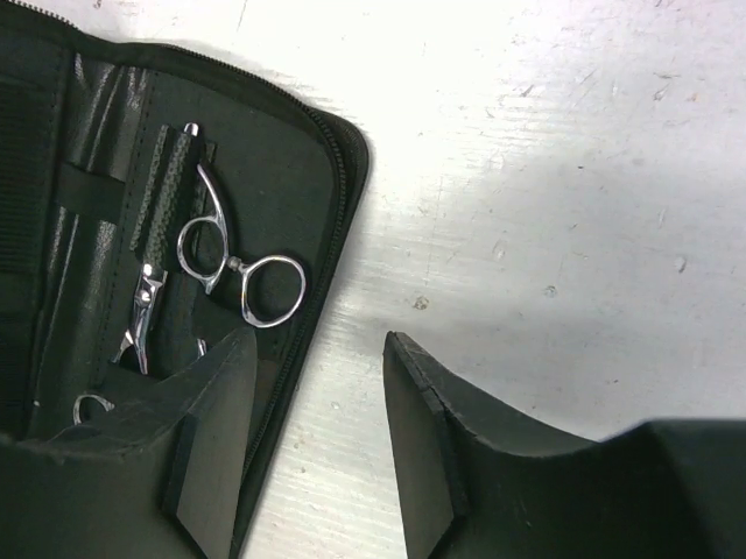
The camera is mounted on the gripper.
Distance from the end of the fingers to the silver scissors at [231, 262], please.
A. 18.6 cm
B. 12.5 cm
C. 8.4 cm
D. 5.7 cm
D. 5.7 cm
